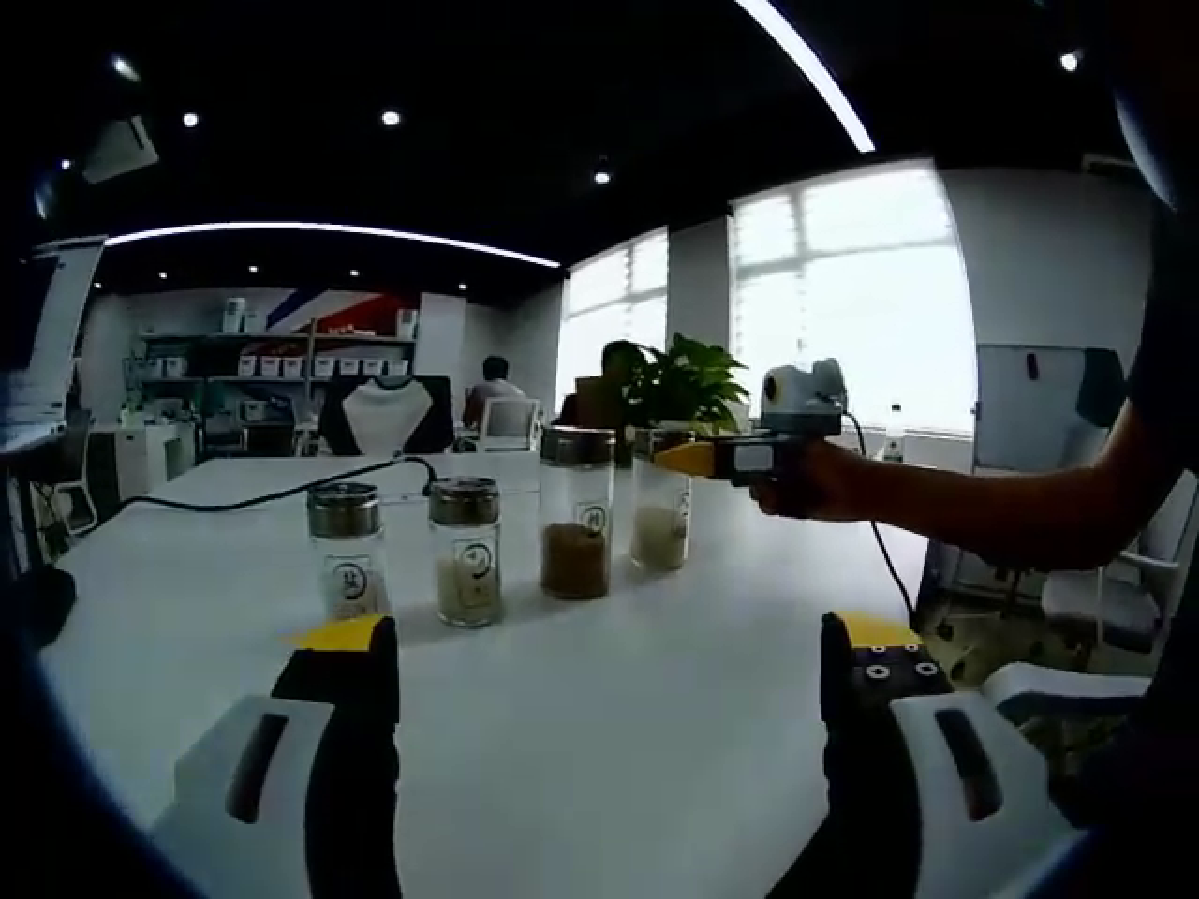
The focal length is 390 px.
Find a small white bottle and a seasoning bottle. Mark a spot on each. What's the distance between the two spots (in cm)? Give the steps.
Small white bottle: pixel (892, 444), depth ~ 91.5 cm
Seasoning bottle: pixel (576, 454), depth ~ 26.1 cm
Difference in the image plane ~ 82.2 cm
Depth difference = 91.5 - 26.1 = 65.4 cm
Total distance = sqrt(difference in the image plane**2 + depth difference**2) = sqrt(82.2**2 + 65.4**2) = 105.0 cm
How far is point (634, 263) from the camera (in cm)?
355.0
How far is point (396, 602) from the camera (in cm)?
23.1
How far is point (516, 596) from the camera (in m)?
0.267
